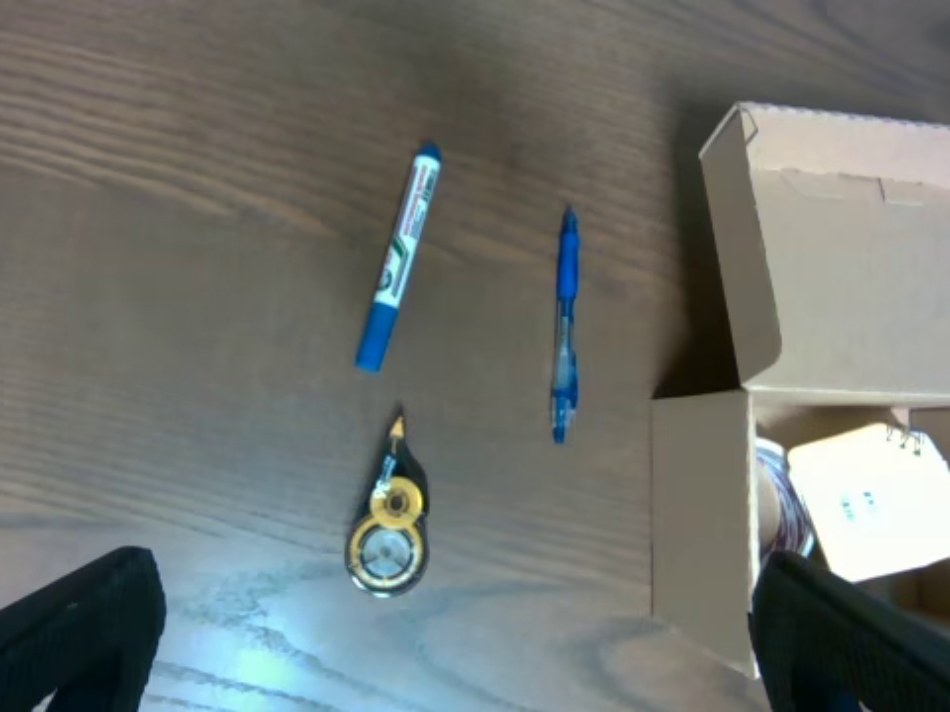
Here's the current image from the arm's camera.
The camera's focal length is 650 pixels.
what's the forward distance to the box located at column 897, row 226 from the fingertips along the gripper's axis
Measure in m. around 0.269 metres
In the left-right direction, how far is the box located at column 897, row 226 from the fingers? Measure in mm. right 240 millimetres
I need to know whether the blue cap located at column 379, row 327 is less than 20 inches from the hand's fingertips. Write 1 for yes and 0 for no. 1
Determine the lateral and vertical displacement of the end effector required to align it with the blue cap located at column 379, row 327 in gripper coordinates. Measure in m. left 0.042 metres / down 0.075 metres
